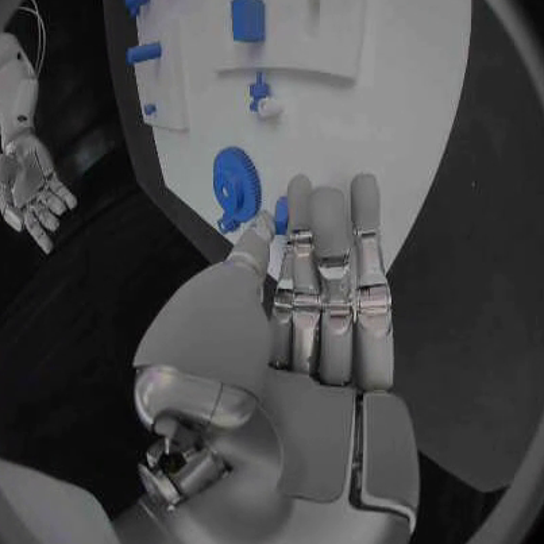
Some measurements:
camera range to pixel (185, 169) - 240 mm
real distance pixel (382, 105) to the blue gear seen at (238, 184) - 124 mm
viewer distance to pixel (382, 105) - 71 mm
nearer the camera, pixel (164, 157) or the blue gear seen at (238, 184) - the blue gear seen at (238, 184)
